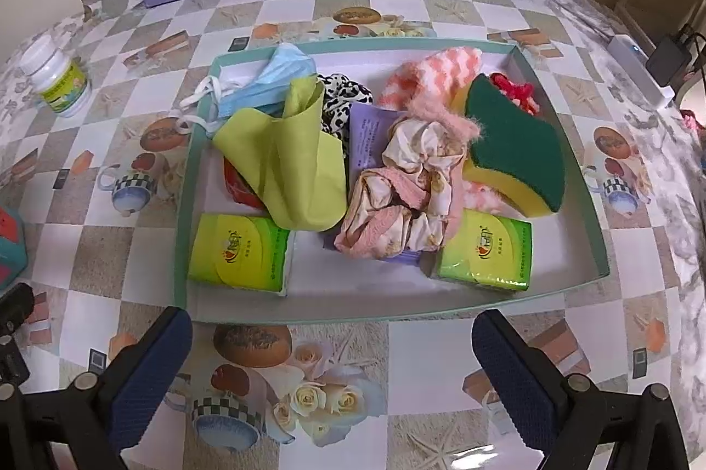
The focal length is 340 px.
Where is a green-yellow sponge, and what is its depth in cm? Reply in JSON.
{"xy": [516, 157], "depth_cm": 19.1}
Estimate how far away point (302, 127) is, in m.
0.170
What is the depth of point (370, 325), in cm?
20.5
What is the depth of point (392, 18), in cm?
33.1
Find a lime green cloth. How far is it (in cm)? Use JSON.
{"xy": [291, 162], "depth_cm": 17.6}
